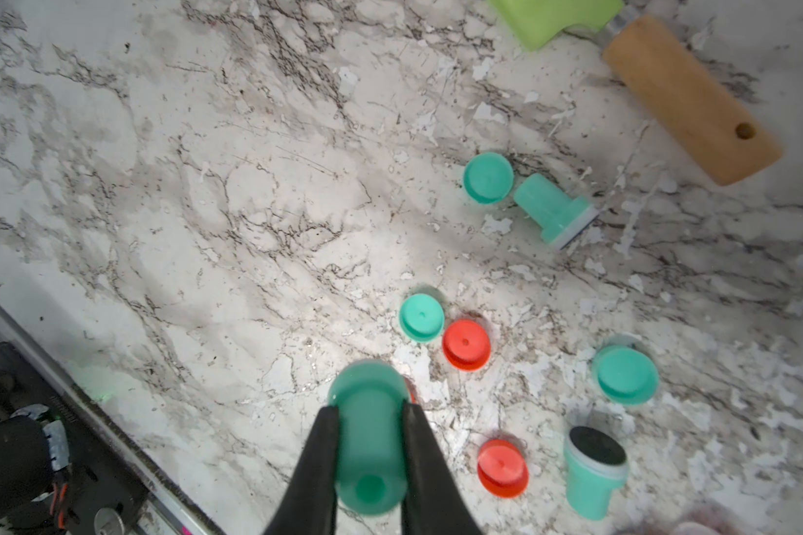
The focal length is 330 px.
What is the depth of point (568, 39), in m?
0.177
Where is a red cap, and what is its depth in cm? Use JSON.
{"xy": [467, 348], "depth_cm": 19.1}
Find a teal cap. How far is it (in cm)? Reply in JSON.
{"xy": [487, 173], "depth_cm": 18.6}
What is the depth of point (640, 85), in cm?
15.5
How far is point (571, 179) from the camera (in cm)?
17.7
